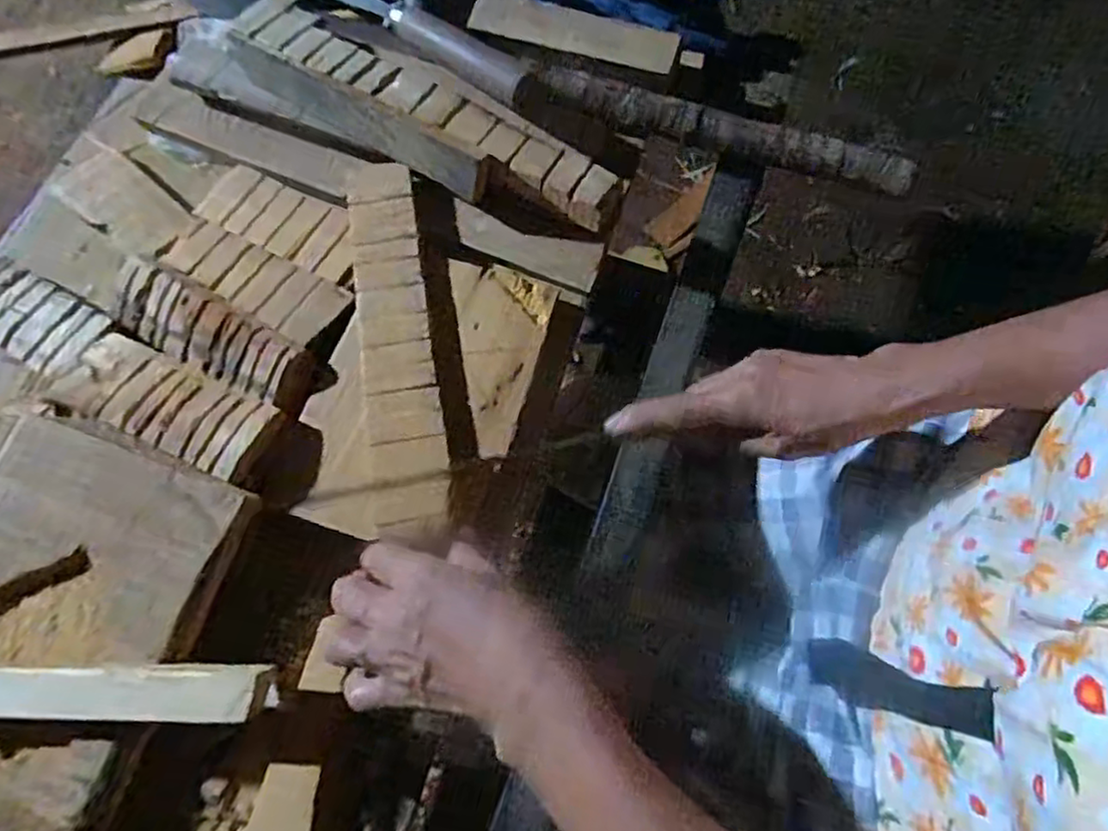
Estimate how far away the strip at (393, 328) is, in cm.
43.9
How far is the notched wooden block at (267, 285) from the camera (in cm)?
45.7
